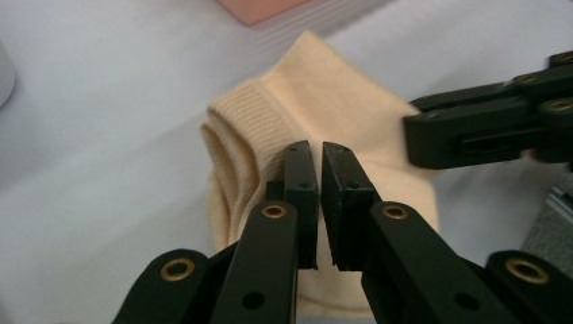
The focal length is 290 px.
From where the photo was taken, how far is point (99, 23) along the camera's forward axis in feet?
0.533

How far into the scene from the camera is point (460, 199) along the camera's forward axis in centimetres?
15.3

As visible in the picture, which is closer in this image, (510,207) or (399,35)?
(510,207)

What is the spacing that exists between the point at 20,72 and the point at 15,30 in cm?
2.9

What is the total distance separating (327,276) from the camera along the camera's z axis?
0.099 m

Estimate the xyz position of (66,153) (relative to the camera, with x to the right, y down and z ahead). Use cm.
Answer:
(-9.4, -0.4, 12.5)

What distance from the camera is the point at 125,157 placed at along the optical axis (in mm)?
129

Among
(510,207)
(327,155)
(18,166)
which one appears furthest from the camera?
(510,207)

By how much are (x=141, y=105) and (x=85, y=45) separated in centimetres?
5.0

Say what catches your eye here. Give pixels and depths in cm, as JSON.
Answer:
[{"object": "sock", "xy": [325, 95], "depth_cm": 10.6}]

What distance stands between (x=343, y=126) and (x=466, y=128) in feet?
0.141

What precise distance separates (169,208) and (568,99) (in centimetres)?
15.6

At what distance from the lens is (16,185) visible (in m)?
0.115

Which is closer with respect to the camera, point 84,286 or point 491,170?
point 84,286

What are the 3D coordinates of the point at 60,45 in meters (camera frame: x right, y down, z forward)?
(-0.117, -0.061, 0.151)

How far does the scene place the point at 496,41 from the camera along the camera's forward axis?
0.229m

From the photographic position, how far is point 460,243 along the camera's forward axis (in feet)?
0.461

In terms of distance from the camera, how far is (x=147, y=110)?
143 mm
